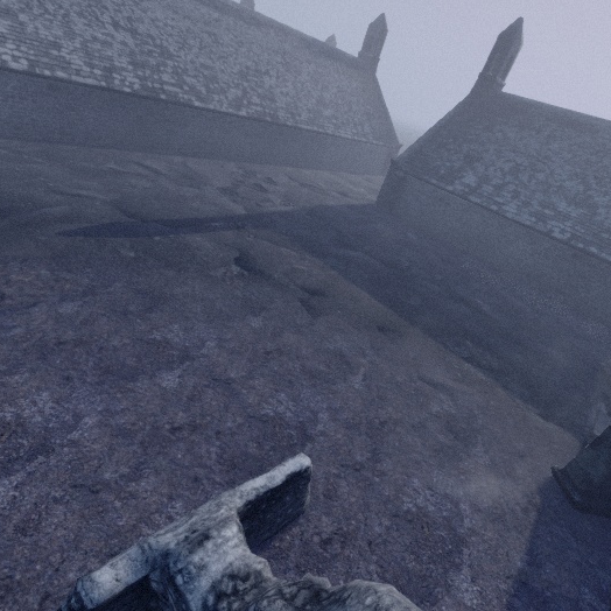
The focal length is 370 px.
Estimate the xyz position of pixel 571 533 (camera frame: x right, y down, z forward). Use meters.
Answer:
(5.51, 4.74, 7.82)

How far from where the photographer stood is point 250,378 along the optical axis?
345 inches

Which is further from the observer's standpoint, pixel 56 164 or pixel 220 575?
pixel 56 164

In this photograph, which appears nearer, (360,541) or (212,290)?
(360,541)

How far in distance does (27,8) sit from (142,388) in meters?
20.4

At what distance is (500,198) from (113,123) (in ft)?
73.7

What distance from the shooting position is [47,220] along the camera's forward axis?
12.0 m

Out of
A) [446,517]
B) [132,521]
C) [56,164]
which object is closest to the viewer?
[132,521]

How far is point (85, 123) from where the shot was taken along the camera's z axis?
1918 centimetres

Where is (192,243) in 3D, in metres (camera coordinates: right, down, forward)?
(-4.19, -2.30, 13.75)

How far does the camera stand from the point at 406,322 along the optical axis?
1353 centimetres

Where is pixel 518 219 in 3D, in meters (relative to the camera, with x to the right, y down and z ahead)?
(12.13, -4.88, 21.82)

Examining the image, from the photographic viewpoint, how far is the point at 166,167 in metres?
20.4

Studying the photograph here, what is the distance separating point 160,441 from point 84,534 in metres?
1.80

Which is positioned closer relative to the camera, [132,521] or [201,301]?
[132,521]

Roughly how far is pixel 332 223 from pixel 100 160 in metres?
12.2

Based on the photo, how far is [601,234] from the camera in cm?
2017

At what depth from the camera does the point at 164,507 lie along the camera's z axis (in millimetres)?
5769

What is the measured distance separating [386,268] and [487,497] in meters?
11.1

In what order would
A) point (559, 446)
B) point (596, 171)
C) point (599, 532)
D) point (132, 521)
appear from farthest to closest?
1. point (596, 171)
2. point (559, 446)
3. point (599, 532)
4. point (132, 521)

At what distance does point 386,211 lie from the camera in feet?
88.3

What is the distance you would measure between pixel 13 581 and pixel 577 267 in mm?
24826

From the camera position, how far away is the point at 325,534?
20.4 feet
